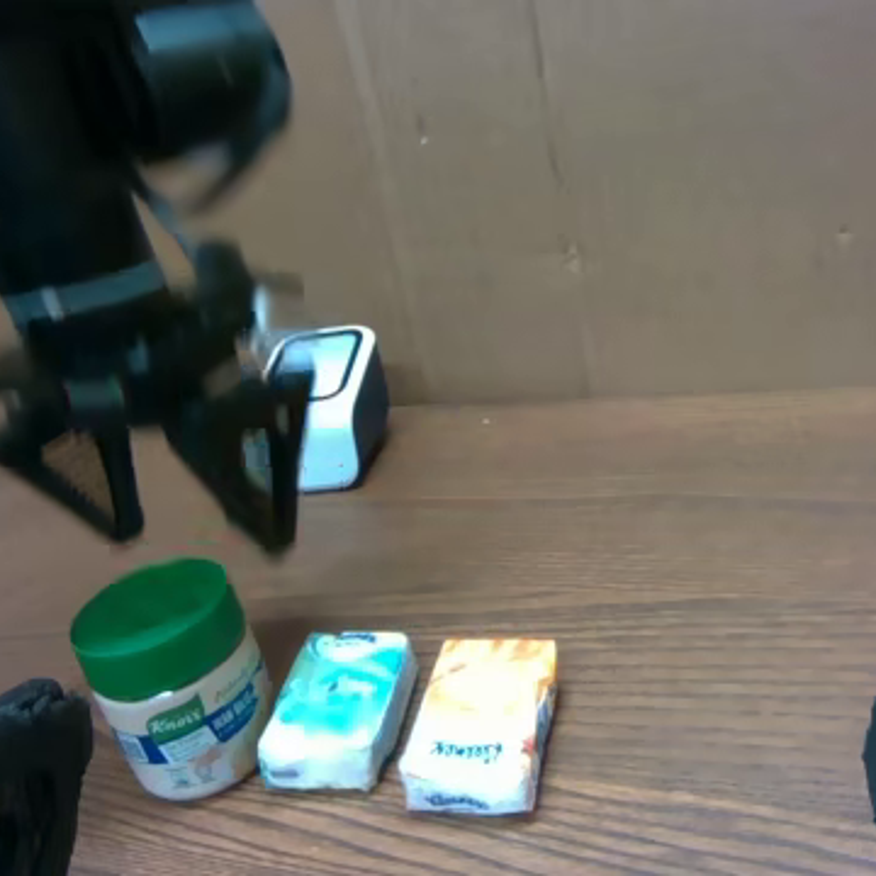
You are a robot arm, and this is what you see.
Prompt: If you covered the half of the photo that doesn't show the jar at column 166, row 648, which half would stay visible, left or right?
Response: left

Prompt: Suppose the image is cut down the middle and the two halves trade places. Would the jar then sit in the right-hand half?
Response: yes

